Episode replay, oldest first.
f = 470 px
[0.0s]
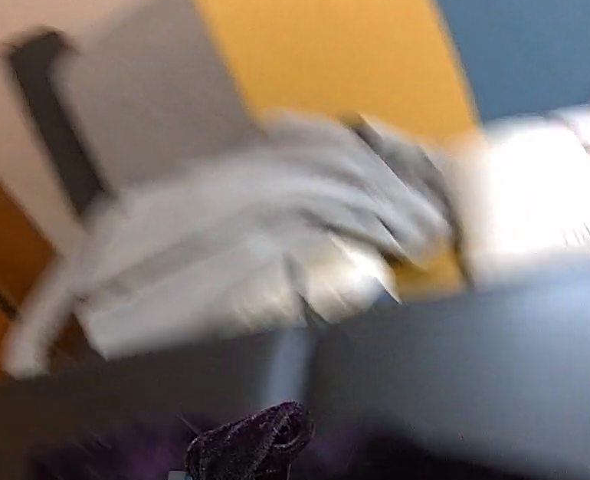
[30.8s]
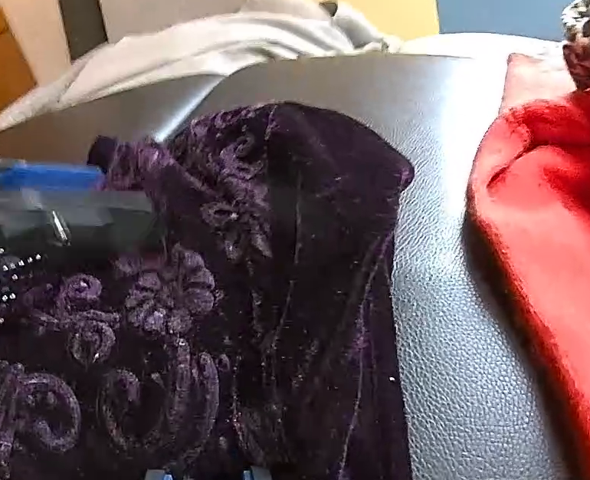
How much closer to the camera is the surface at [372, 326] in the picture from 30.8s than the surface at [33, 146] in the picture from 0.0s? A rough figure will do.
1065 millimetres

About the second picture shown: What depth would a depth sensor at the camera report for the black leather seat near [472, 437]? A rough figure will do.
About 109 millimetres

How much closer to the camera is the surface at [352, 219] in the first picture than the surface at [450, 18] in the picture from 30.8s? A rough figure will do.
180 millimetres

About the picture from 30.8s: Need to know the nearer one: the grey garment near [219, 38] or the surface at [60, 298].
The surface at [60, 298]

